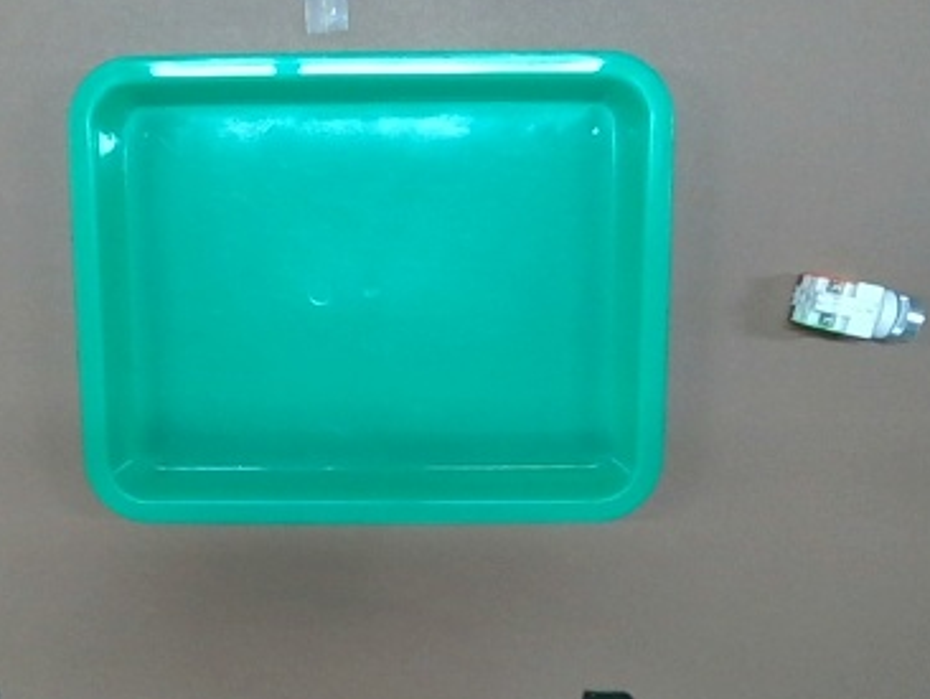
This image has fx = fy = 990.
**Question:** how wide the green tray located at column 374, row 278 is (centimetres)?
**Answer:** 33.1

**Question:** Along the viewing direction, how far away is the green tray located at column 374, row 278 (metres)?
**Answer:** 0.582

